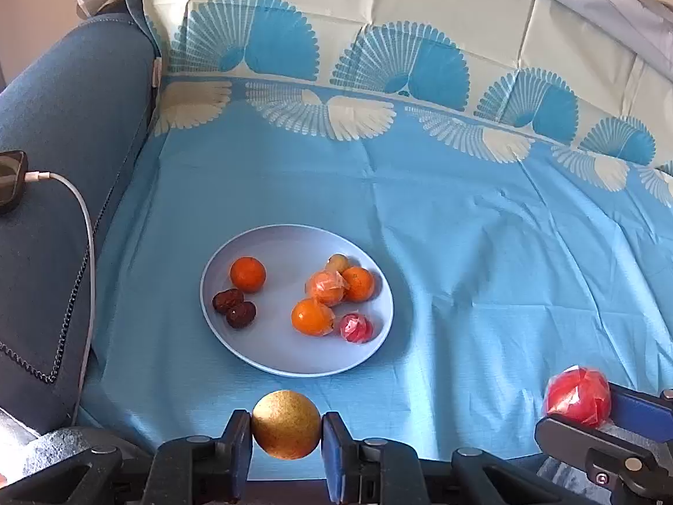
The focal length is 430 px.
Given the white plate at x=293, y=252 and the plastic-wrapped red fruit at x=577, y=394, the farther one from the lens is the white plate.
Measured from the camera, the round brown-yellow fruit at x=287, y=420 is fourteen centimetres away.
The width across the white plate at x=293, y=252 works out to twenty centimetres.
